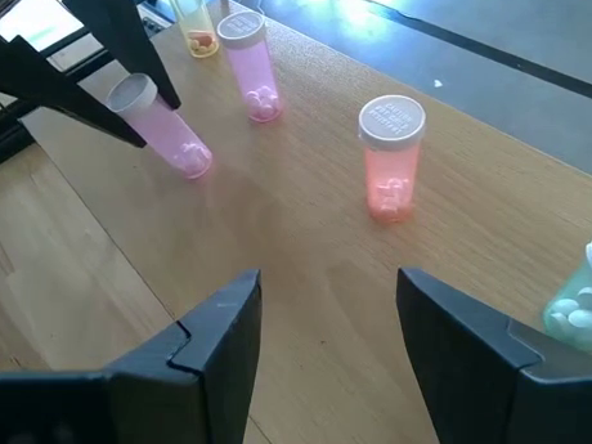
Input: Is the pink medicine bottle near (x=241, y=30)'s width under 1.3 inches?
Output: yes
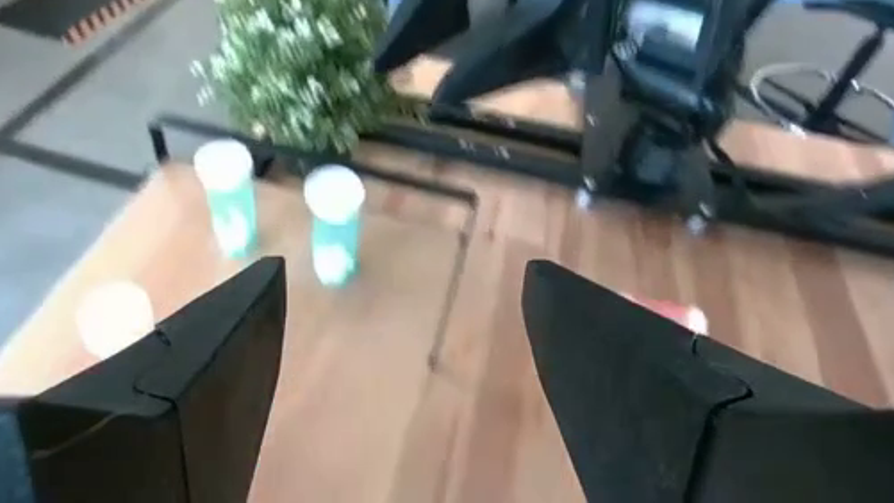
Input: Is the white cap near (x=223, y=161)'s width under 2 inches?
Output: yes
